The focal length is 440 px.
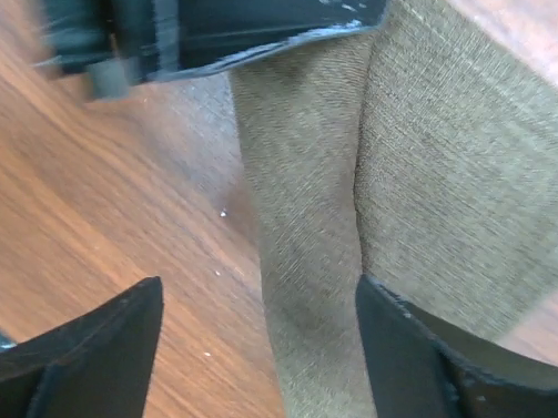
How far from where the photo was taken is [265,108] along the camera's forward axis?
0.163 m

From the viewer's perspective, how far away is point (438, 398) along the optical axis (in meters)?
0.079

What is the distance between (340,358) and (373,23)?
12.4 cm

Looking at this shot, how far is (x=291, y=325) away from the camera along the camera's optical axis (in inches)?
6.84

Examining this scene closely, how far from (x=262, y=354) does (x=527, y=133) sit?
152mm

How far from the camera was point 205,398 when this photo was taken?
23.2 cm

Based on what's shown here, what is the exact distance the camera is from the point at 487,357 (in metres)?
0.079

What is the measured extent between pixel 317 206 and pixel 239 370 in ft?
0.355

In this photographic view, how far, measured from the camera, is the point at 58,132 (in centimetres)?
20.3

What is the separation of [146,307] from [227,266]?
0.082 m

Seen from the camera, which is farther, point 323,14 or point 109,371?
point 323,14

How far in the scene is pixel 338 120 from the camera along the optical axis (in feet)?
0.540

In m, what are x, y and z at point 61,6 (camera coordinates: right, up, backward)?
(-0.042, 0.039, -0.084)

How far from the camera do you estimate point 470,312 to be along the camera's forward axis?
0.625ft

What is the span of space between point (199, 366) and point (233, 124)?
0.128 meters

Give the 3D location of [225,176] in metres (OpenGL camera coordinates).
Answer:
(-0.024, 0.014, -0.194)

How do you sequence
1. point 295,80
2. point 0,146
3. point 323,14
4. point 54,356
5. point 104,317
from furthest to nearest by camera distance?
point 0,146, point 295,80, point 323,14, point 104,317, point 54,356

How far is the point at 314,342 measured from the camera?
0.172 meters

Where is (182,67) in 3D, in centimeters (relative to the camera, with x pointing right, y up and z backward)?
(-2.5, 3.7, -11.5)

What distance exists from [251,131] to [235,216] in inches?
1.80

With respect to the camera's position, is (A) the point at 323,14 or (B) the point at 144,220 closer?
(A) the point at 323,14

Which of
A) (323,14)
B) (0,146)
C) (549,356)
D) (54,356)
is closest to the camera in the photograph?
(54,356)
